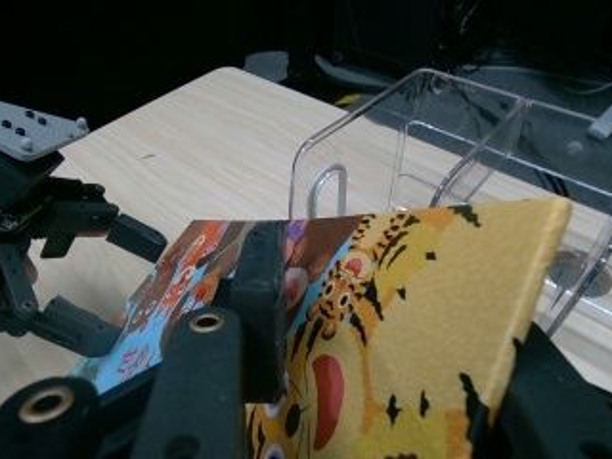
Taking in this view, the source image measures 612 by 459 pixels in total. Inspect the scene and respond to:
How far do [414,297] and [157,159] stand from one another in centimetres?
46.7

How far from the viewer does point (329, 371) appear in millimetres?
85

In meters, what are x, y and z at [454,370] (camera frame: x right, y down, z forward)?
(0.023, 0.022, 0.064)

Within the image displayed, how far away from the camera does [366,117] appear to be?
285mm

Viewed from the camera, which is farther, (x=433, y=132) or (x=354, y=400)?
(x=433, y=132)

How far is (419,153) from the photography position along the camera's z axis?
0.360 metres

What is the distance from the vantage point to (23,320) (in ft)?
0.662

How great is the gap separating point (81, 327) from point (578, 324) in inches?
13.44

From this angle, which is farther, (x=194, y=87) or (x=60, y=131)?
(x=194, y=87)

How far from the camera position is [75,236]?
0.290 metres

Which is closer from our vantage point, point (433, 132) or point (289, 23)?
point (433, 132)

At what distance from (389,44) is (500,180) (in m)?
1.393

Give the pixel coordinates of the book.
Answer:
[389, 278]

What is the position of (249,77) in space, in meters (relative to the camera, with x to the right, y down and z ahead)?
(-0.085, -0.229, 0.624)

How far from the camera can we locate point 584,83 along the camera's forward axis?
67.00 inches

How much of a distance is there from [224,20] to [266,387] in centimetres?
159.0

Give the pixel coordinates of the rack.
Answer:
[465, 144]

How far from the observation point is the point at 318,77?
5.612ft

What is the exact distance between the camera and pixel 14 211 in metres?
0.228
